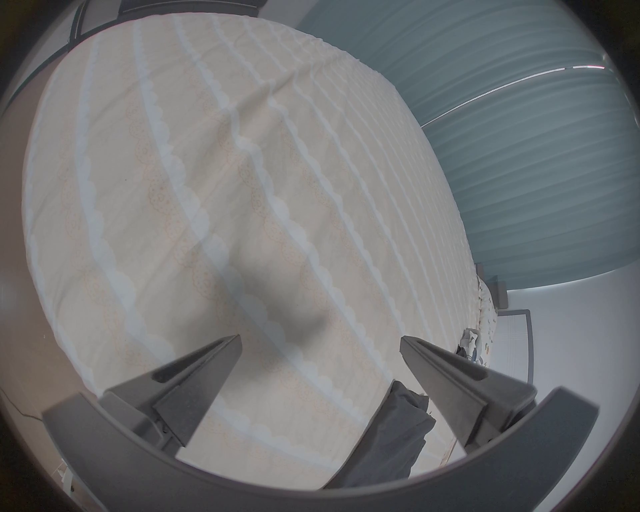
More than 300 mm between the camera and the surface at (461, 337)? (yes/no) Yes
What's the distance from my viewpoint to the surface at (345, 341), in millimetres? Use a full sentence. The surface at (345, 341) has a depth from the camera of 185 mm.
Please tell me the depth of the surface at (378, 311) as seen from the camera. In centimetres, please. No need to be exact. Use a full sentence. In camera coordinates, the surface at (378, 311) has a depth of 23 cm.
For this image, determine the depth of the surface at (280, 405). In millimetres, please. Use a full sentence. The surface at (280, 405) has a depth from the camera of 126 mm.
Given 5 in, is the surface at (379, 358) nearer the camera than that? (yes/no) No
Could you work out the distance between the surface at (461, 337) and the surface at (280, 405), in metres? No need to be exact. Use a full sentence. The direct distance between the surface at (461, 337) and the surface at (280, 405) works out to 0.79 m.
